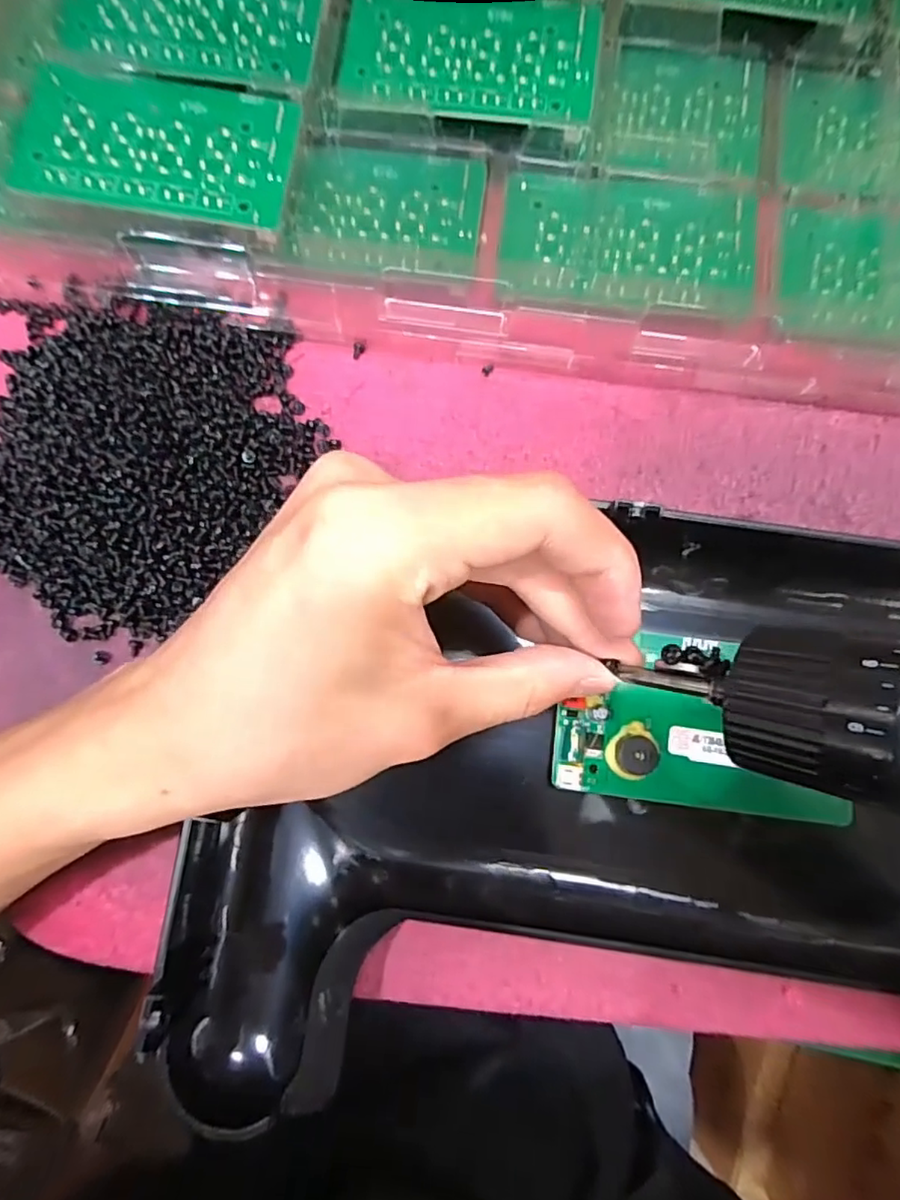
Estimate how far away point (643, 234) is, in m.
0.251
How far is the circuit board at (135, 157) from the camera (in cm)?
23.9
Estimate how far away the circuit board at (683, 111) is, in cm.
26.4
